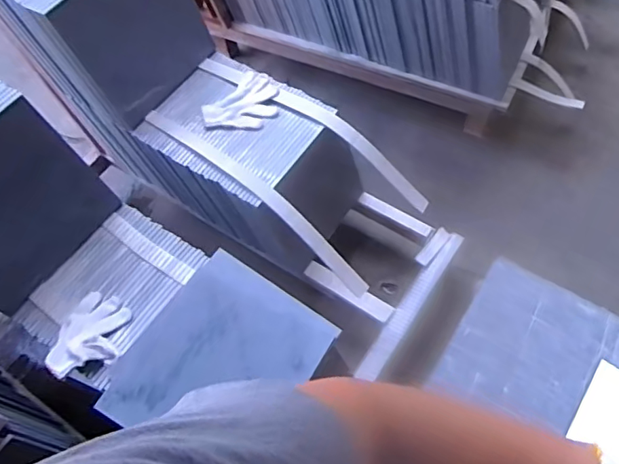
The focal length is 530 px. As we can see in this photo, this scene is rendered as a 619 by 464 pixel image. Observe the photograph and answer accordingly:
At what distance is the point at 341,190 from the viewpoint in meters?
1.43

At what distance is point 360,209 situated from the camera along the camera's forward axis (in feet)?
4.78

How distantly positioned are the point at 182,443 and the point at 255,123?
1.09m

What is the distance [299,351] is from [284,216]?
1.125 feet

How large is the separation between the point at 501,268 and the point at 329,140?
67.1 centimetres

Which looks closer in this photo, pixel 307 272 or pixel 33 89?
pixel 307 272

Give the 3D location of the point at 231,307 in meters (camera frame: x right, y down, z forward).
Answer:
(-0.145, 0.144, 1.030)

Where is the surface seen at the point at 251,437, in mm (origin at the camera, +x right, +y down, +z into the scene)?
(-27, 98, 257)

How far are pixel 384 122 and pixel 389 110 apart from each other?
0.149 ft

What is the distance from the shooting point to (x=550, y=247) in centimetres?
160.6

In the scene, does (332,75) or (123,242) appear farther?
(332,75)

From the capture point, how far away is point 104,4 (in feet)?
3.78

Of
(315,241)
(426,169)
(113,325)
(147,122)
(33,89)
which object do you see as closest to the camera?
(113,325)

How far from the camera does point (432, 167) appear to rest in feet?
5.90

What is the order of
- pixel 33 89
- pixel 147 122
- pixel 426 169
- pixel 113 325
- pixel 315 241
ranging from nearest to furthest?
pixel 113 325, pixel 315 241, pixel 147 122, pixel 426 169, pixel 33 89

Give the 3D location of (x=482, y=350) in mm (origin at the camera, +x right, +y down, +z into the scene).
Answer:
(259, 178, 772)

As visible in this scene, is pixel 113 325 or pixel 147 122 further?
pixel 147 122

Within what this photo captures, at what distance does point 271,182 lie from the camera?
1181 mm

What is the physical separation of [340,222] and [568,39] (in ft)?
3.82

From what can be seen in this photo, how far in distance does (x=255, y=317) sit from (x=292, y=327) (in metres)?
0.08

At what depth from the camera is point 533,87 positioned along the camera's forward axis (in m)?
1.59

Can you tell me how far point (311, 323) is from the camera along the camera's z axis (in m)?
0.97

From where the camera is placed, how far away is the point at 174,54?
1.32 metres
